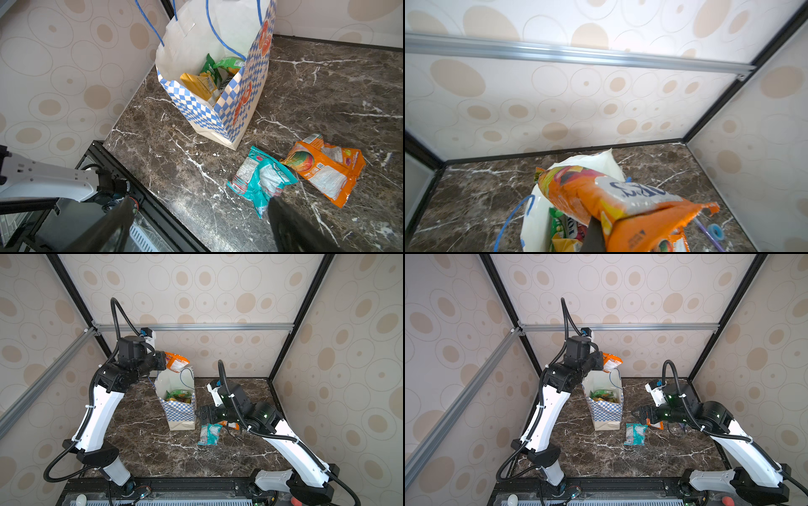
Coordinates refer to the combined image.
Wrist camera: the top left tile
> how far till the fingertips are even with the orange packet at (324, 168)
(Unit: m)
0.184
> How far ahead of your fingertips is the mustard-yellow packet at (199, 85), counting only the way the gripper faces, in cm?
28.3
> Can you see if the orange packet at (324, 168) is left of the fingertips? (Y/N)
N
